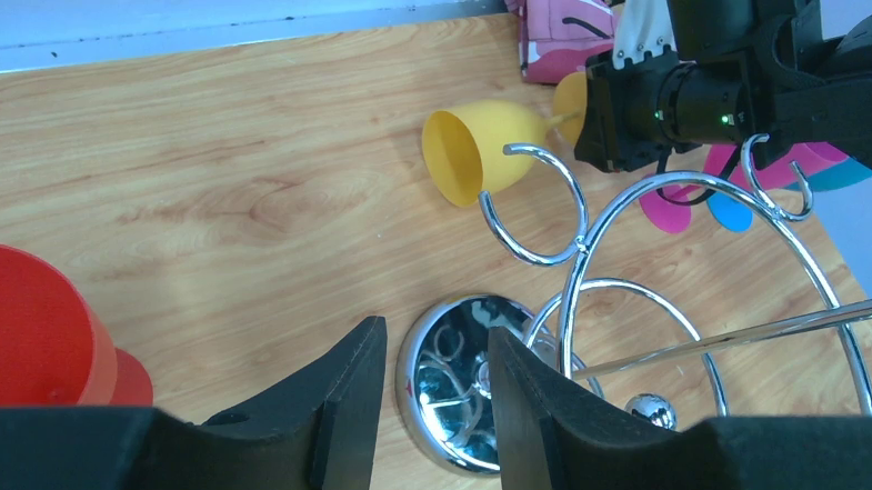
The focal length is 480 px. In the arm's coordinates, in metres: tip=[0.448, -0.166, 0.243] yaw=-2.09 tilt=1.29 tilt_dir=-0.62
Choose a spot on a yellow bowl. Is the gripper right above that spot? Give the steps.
Yellow bowl: pixel (480, 150)
Spot straight below the gripper: (333, 409)
Error right in the image ≈ 0.088 m
Error up in the image ≈ 0.200 m
Image right, in the arm's axes = (cos(yaw), sin(yaw)) = (cos(-2.09), sin(-2.09)) = (-0.496, -0.868)
Image up, in the arm's axes = (-sin(yaw), cos(yaw)) = (0.868, -0.496)
Move = error right × image right + error up × image up = 0.088 × (-0.496, -0.868) + 0.200 × (0.868, -0.496) = (0.130, -0.176) m
Target = tip + move = (0.448, -0.166) + (0.130, -0.176) = (0.578, -0.342) m
Length of the move = √(0.130² + (-0.176)²) = 0.219 m
Lined up (within 0.02 m)? 0.219 ≥ 0.02, so no
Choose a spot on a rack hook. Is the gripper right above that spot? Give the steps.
Rack hook: pixel (530, 200)
Spot straight below the gripper: (333, 409)
Error right in the image ≈ 0.171 m
Error up in the image ≈ 0.207 m
Image right, in the arm's axes = (cos(yaw), sin(yaw)) = (cos(-2.09), sin(-2.09)) = (-0.496, -0.868)
Image up, in the arm's axes = (-sin(yaw), cos(yaw)) = (0.868, -0.496)
Move = error right × image right + error up × image up = 0.171 × (-0.496, -0.868) + 0.207 × (0.868, -0.496) = (0.095, -0.251) m
Target = tip + move = (0.448, -0.166) + (0.095, -0.251) = (0.543, -0.417) m
Length of the move = √(0.095² + (-0.251)²) = 0.268 m
Lined up (within 0.02 m)? 0.268 ≥ 0.02, so no
